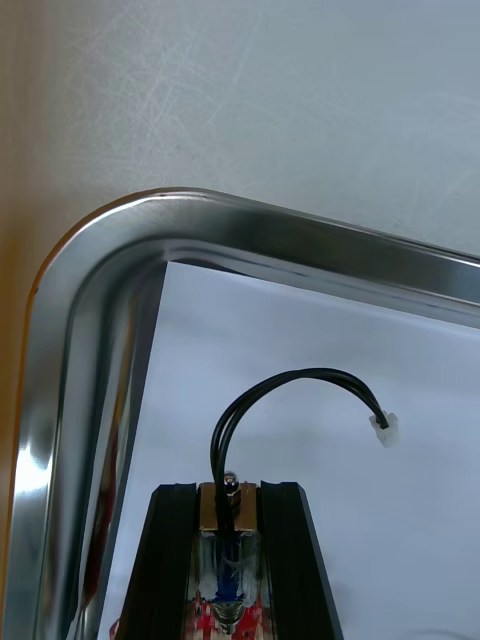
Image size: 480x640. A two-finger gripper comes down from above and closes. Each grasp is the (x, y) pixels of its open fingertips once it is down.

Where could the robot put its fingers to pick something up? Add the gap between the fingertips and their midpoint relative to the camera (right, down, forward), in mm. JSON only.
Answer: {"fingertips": [[167, 368], [429, 406]], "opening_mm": 89, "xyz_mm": [24, 26, 129]}

